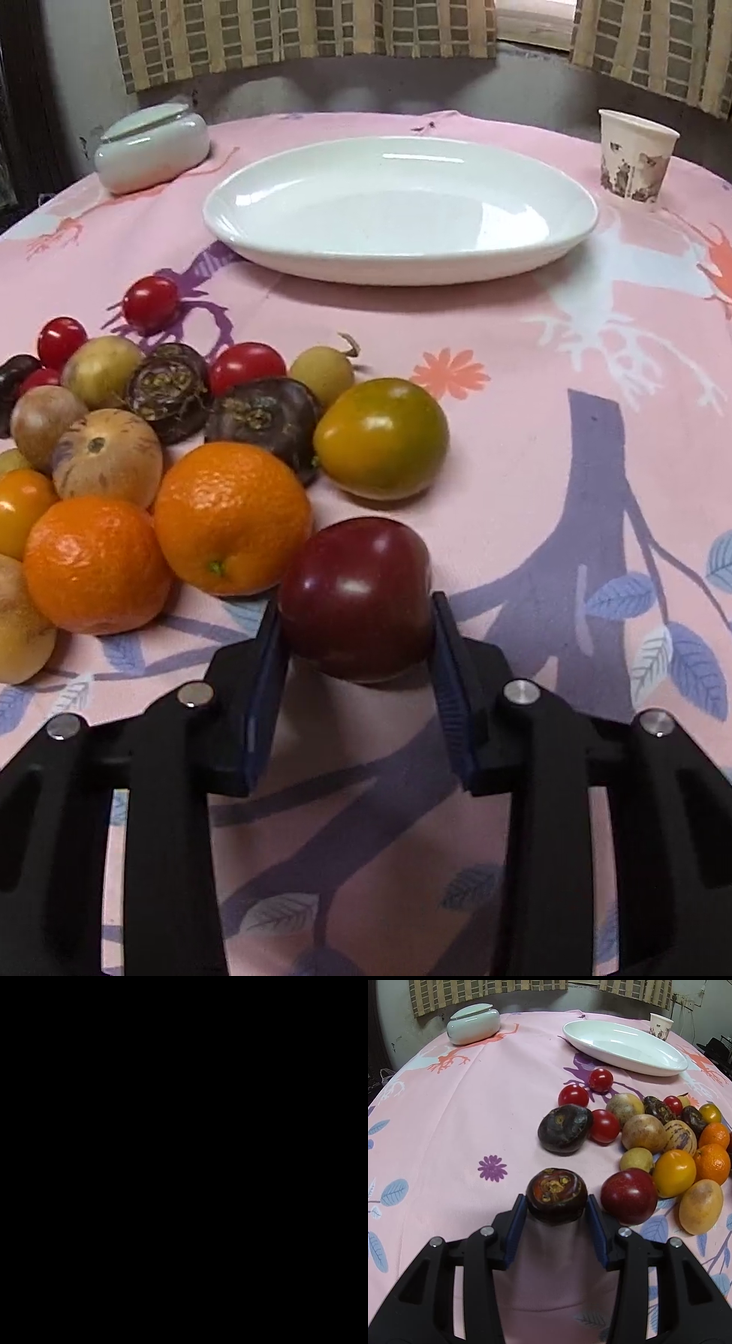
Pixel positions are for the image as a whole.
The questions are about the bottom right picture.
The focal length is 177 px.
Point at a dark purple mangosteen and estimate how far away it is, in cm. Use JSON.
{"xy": [557, 1198], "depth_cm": 10.5}
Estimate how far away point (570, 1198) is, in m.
0.105
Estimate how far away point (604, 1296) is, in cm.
8.5
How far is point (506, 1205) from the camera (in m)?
0.124
